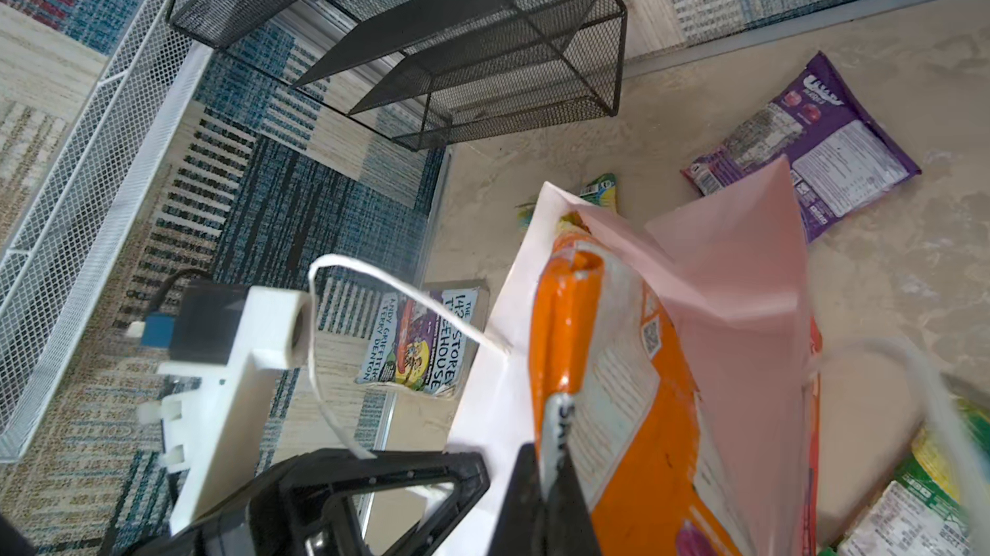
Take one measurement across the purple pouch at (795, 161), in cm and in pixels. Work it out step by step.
Real size ≈ 11.6 cm
Endpoints: (755, 115), (843, 218)
Apparent size = sqrt((843 - 755)^2 + (218 - 115)^2) = 135 px
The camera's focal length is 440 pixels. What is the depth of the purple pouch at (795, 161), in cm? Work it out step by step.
Distance = focal length * real size / apparent size = 440 * 11.6 / 135 = 37.8 cm
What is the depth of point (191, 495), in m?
0.162
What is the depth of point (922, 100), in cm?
37.1
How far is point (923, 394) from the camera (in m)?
0.310
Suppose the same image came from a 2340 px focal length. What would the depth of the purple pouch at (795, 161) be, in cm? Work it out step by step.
Distance = focal length * real size / apparent size = 2340 * 11.6 / 135 = 201.1 cm
